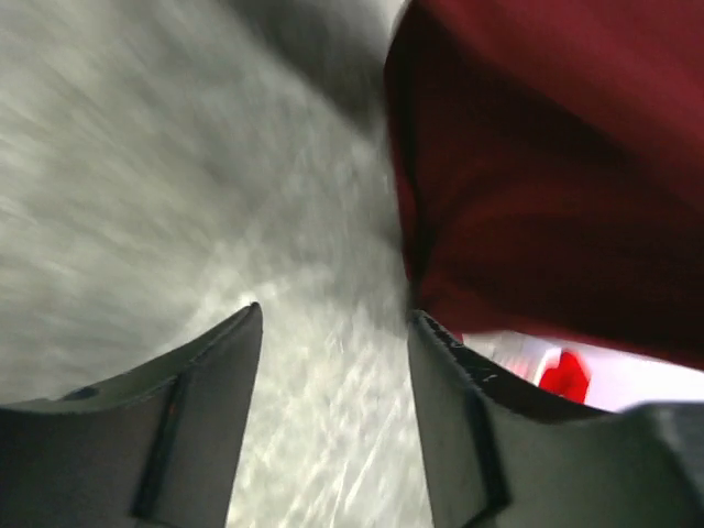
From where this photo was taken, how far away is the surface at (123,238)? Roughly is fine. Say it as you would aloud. Nine inches.
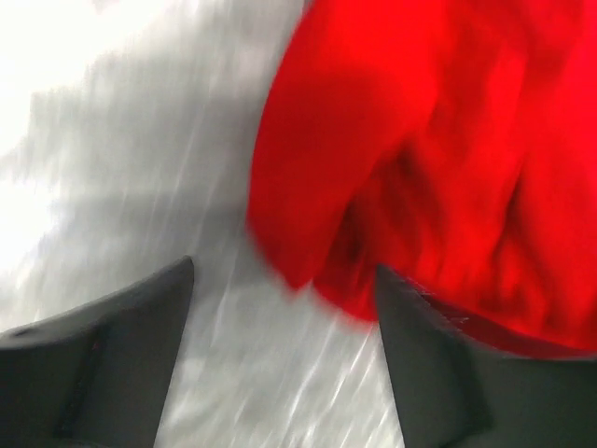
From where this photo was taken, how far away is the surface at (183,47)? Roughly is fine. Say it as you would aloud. Six inches.
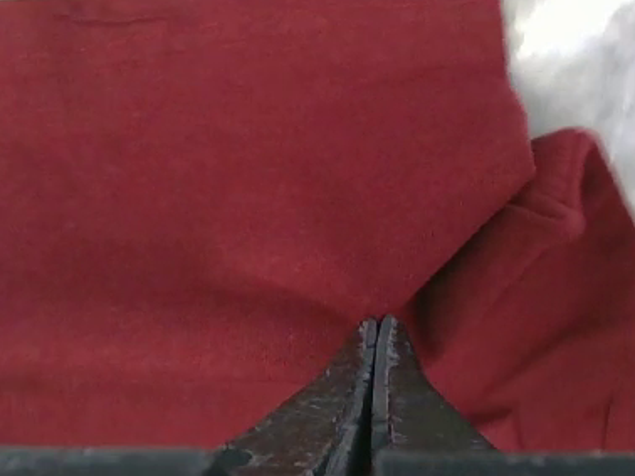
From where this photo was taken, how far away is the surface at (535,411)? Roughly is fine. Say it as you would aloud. Nine inches.
